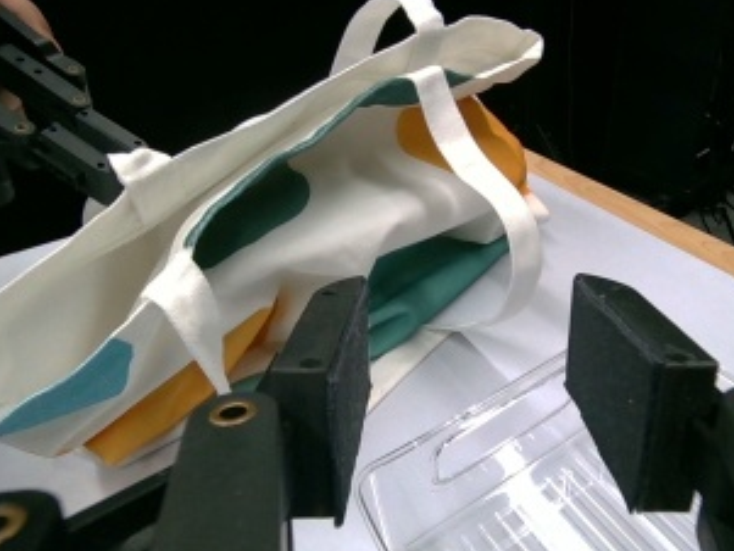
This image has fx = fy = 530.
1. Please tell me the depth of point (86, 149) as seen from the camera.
Along the camera's viewing axis, point (86, 149) is 24.6 cm out.
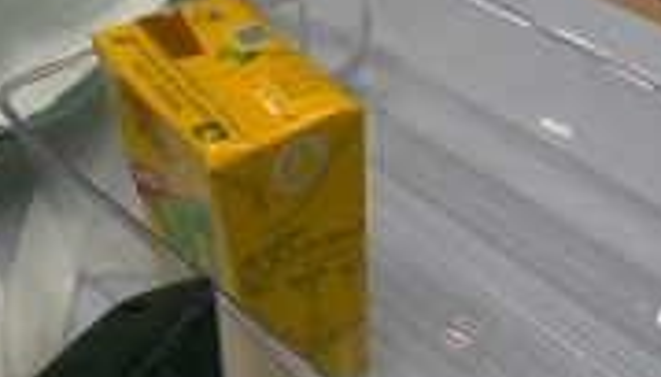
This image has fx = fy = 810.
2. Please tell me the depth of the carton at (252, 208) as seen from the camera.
Along the camera's viewing axis, the carton at (252, 208) is 19.0 cm out.
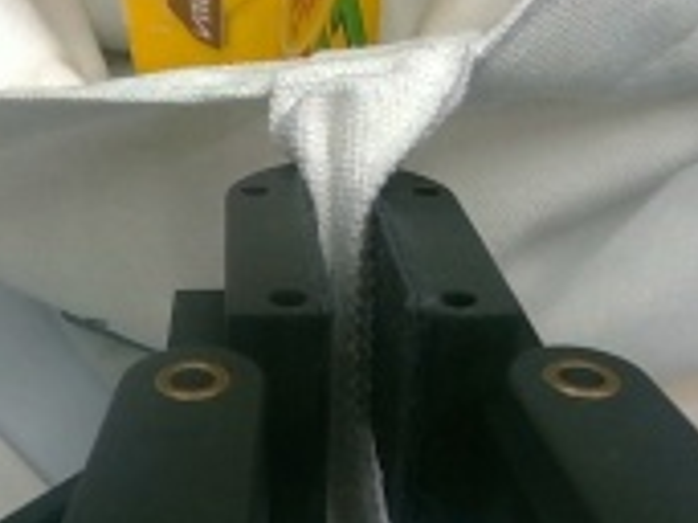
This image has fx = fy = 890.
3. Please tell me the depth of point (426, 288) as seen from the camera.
Along the camera's viewing axis, point (426, 288) is 8.5 cm out.
